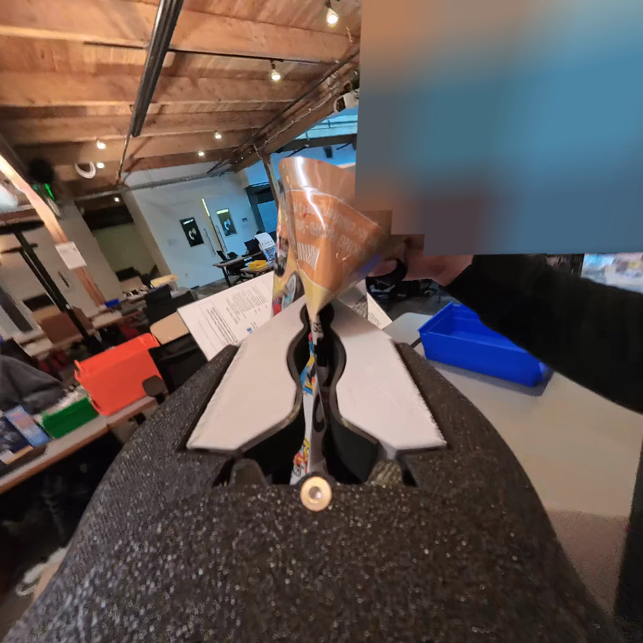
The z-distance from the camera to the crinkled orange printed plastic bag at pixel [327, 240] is 9 cm.
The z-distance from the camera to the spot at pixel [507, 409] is 59 cm.
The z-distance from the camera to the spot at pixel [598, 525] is 38 cm.
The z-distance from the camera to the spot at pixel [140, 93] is 299 cm.
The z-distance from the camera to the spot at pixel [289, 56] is 341 cm.
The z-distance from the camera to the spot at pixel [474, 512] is 5 cm.
